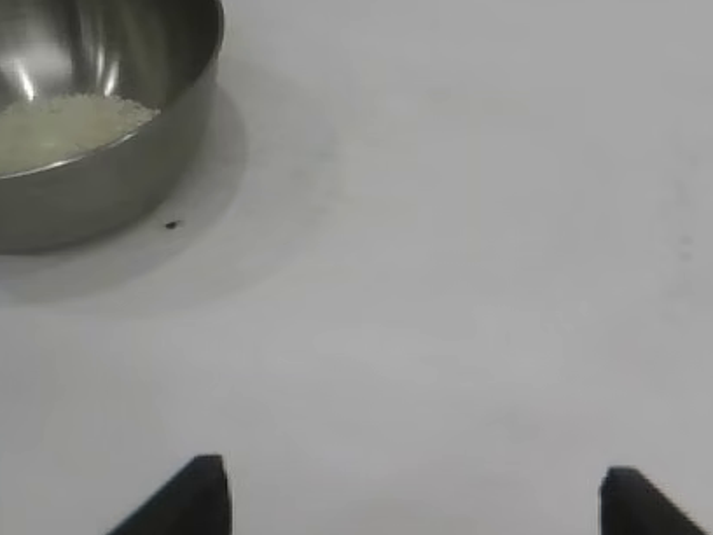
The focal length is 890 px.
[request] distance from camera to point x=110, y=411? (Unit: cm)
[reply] 37.2 cm.
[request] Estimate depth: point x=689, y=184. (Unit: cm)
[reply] 43.6 cm.
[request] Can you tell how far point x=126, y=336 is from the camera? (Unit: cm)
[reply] 39.5 cm.
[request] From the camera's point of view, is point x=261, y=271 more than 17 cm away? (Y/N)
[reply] Y.
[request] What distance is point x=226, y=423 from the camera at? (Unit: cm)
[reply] 36.5 cm.
